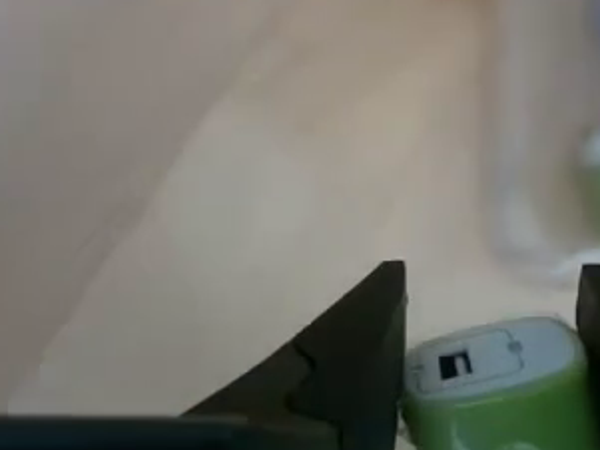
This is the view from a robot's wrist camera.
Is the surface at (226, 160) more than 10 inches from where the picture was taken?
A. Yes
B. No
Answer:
B.
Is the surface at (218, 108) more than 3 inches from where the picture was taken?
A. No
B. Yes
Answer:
B.
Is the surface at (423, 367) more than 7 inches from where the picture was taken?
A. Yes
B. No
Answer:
B.
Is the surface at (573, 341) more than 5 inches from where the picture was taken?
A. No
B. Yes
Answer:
A.
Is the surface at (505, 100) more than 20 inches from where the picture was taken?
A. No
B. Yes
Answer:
A.
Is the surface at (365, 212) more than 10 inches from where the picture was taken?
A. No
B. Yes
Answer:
A.
